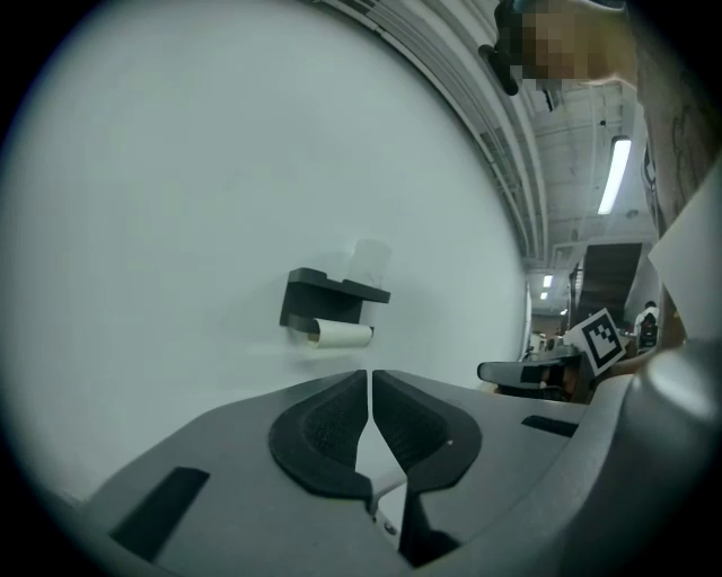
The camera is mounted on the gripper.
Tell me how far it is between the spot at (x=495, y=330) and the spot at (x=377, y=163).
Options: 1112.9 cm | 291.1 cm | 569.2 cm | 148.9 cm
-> 148.9 cm
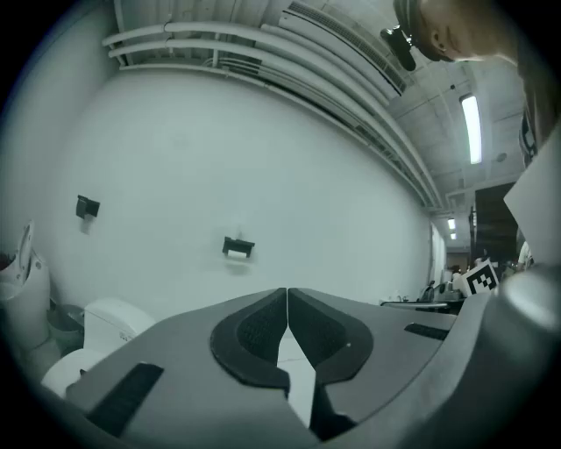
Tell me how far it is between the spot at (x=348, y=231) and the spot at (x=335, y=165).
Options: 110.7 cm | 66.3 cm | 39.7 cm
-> 66.3 cm
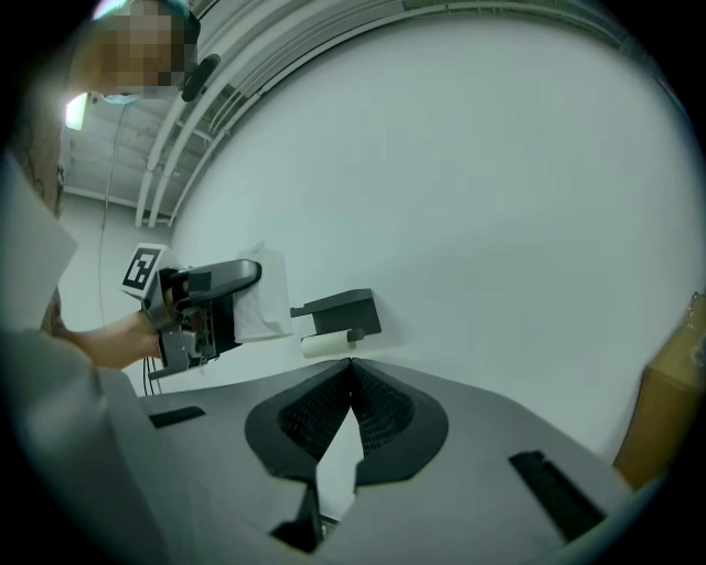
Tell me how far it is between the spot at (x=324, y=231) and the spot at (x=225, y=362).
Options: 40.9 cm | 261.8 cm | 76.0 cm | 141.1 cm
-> 76.0 cm
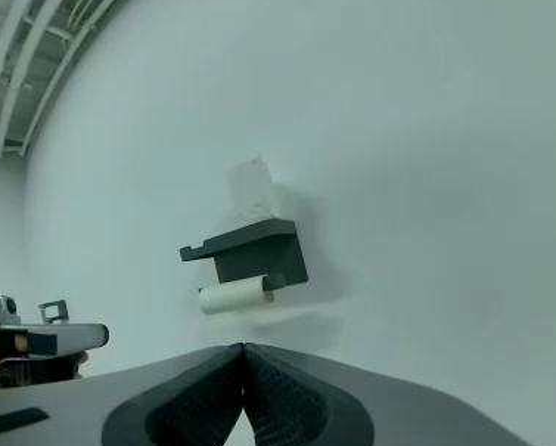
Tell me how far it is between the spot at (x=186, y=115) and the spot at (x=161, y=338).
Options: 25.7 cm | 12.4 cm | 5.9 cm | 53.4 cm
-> 53.4 cm
